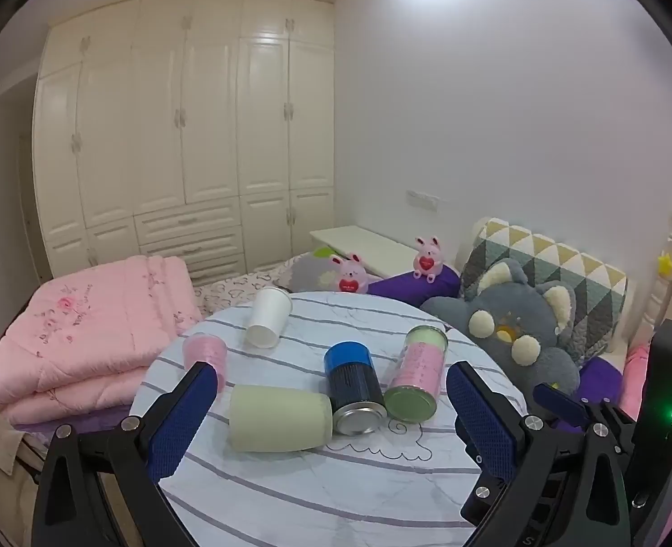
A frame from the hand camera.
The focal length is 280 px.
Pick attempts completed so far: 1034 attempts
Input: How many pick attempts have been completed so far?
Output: 1034 attempts
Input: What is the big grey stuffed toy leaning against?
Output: A triangle-patterned cushion or headboard
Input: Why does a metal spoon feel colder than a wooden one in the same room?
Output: Metal conducts heat away from your hand faster than wood does.
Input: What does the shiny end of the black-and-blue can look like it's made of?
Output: Metal
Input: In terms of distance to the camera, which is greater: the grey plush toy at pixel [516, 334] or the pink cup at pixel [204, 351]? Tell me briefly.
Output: The grey plush toy is deeper.
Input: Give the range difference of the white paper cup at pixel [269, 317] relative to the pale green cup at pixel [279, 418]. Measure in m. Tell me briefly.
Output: Close to 0.181 meters.
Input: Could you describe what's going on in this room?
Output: A round table with a striped marble-look top holds several cups and cans, with the two dark jaws of a gripper in front of it. Behind it are folded pink bedding, tall cream cupboards and a grey stuffed toy leaning against a patterned cushion or headboard. The walls are plain and pale.
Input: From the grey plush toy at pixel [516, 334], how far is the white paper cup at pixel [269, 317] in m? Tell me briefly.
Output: I get 0.716 meters.
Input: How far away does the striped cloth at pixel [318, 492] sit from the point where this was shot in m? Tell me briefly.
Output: Somewhere near 0.213 meters.
